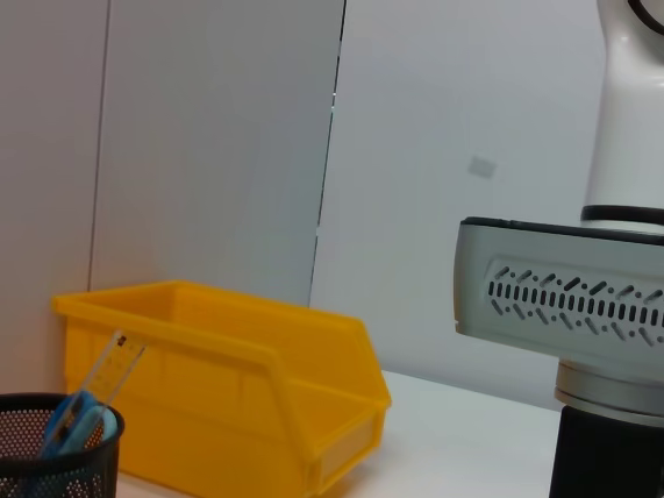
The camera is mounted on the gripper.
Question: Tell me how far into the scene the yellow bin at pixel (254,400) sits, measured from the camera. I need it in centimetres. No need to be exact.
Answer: 45 cm

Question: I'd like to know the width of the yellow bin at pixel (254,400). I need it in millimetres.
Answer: 237 mm

